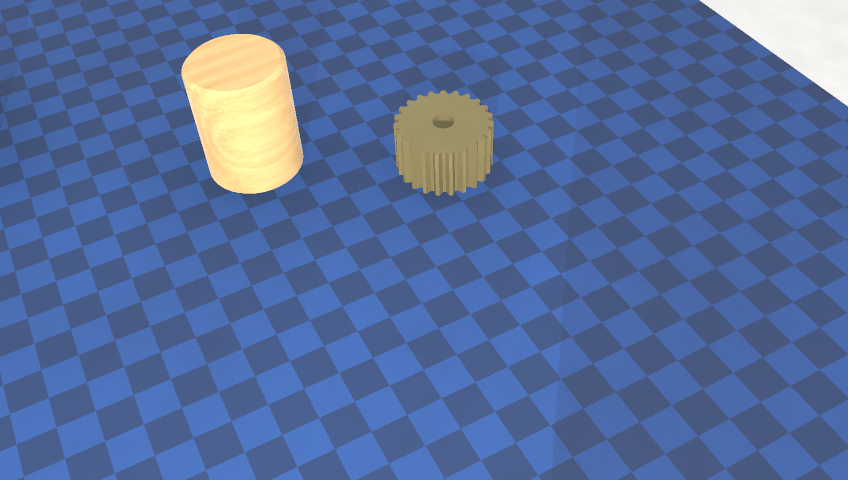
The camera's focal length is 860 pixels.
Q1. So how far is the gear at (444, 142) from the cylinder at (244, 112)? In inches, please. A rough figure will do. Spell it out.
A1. Three inches

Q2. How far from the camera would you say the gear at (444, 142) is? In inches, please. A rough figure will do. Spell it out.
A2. Twelve inches

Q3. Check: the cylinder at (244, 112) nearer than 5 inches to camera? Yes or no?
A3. No

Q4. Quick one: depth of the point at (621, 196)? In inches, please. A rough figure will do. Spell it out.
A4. Twelve inches

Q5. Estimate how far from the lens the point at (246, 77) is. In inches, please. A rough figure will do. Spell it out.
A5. Eleven inches

